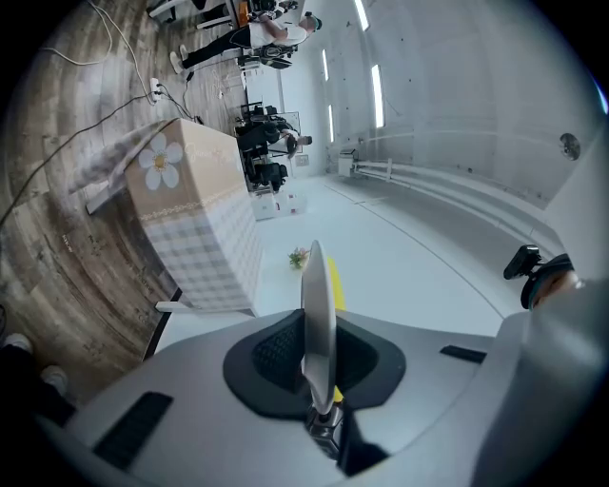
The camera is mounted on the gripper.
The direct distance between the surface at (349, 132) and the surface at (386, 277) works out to 4.71 m.
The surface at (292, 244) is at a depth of 1.34 m.
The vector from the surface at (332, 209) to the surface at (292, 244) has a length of 1.01 m.
